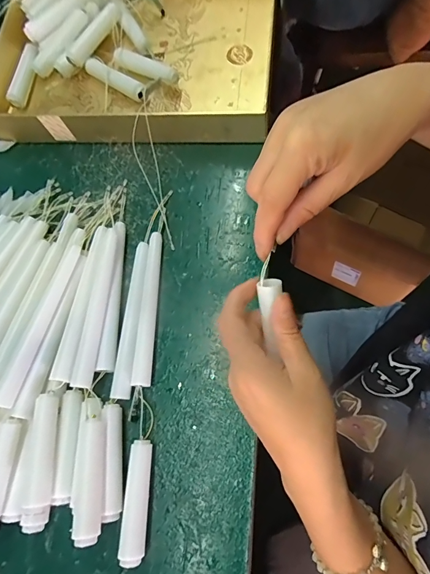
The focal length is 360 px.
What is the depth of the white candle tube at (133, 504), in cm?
29.1
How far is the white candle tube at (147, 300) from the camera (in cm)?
33.9
